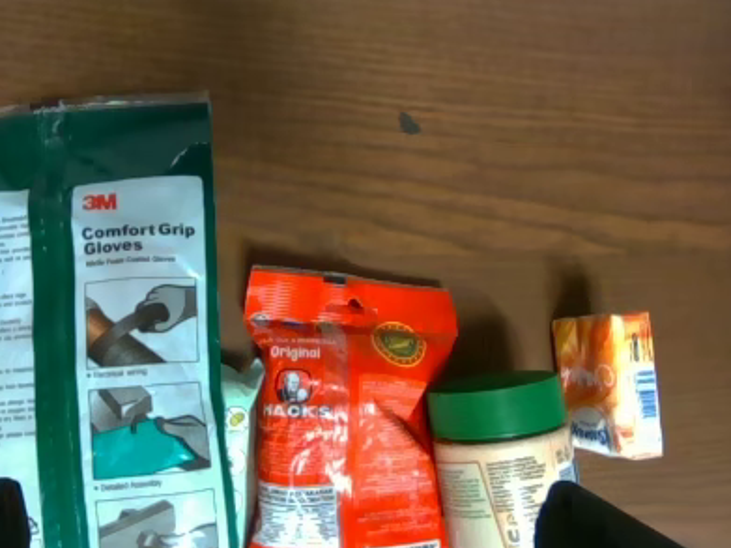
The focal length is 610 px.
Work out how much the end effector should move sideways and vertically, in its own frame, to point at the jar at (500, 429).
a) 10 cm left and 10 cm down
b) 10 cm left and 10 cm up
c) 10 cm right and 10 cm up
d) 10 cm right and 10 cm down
d
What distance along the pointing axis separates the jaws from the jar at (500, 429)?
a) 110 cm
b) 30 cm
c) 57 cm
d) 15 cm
d
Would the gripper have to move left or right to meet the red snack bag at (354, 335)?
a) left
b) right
b
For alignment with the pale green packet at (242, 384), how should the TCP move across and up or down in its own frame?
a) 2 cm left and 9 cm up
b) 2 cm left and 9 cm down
b
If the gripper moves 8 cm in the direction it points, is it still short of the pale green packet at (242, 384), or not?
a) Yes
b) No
a
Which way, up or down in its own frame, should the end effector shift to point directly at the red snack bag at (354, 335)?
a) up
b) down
b
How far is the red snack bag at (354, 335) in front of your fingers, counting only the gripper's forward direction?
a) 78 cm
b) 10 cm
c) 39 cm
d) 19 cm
d
